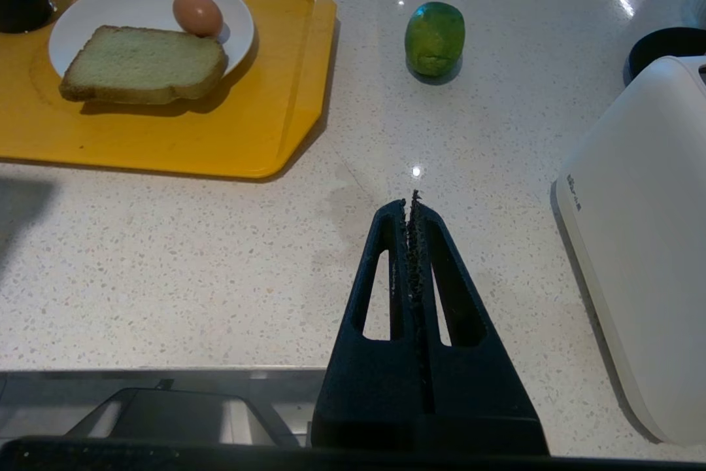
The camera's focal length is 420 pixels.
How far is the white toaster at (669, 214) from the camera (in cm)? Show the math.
True span ≈ 24.7 cm
Edge pixels: (669, 54), (669, 441)
Span in pixels = 441 − 54 = 387 px
Distance from the camera = focal length × true span ÷ span in pixels = 420 × 24.7 ÷ 387 = 26.8 cm
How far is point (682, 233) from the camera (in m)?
0.244
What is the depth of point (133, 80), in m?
0.384
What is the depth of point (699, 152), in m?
0.232
